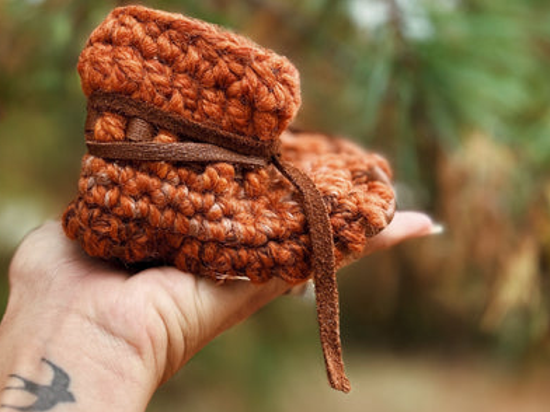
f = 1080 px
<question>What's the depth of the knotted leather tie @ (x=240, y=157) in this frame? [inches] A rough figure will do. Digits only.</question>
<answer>13</answer>
